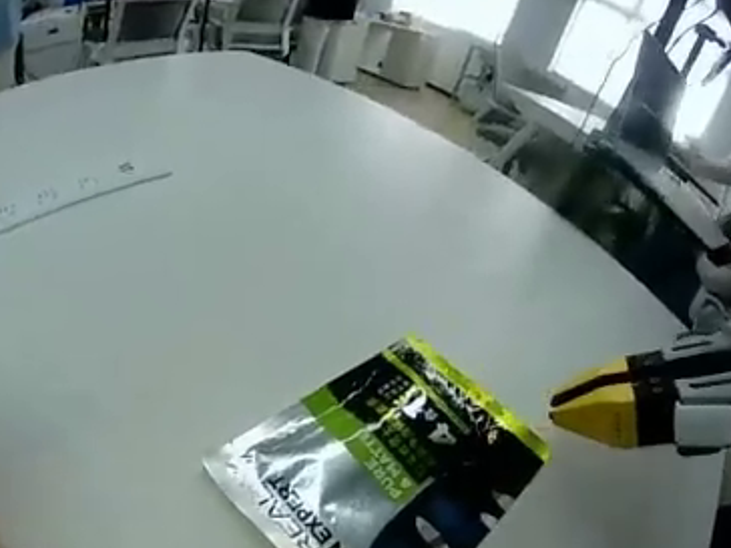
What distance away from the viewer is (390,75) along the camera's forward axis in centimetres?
403.9

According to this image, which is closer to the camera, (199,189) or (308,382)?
(308,382)

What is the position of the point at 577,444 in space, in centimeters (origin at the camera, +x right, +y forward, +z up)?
(14.8, 24.6, -10.9)

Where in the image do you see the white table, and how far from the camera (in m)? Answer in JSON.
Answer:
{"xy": [179, 261], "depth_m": 0.278}

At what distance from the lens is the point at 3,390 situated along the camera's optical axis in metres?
0.164

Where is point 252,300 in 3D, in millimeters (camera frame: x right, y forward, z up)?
(-73, 267, -16)

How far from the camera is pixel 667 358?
7.16 inches

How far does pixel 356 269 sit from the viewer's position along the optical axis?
1.051ft

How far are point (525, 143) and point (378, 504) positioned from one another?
1.990 m

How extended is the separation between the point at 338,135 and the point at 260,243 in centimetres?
28.2

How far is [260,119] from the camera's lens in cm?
53.0

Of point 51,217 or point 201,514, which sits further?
point 51,217

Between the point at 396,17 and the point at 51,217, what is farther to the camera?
the point at 396,17

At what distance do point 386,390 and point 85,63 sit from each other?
9.374 feet

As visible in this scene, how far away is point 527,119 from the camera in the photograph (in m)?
1.802

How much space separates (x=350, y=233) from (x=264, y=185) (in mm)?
100

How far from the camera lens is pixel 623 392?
0.168m

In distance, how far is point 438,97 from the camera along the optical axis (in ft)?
13.841
